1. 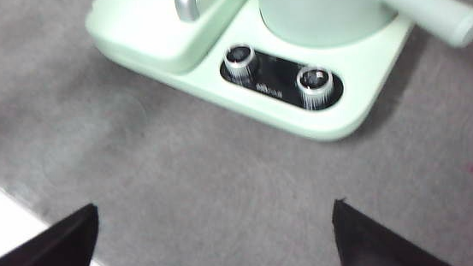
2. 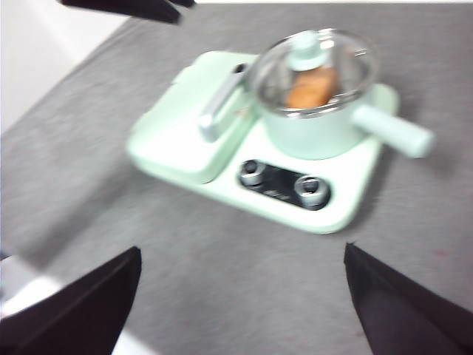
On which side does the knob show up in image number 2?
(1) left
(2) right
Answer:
(2)
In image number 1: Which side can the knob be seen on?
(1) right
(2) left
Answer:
(1)
